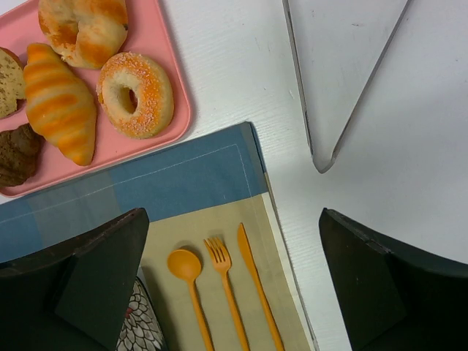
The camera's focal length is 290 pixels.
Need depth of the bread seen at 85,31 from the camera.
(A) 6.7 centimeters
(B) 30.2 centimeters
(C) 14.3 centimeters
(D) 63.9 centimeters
B
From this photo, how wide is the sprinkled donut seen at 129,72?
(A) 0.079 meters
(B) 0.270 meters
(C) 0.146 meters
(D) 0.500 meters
A
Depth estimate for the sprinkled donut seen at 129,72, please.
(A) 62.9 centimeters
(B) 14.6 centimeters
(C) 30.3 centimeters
C
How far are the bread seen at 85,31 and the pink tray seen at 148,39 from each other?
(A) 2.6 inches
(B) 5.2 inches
A
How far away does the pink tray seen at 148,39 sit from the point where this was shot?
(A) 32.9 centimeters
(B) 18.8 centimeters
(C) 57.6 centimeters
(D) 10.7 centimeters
A
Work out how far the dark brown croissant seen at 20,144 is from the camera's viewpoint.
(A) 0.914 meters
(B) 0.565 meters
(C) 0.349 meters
C
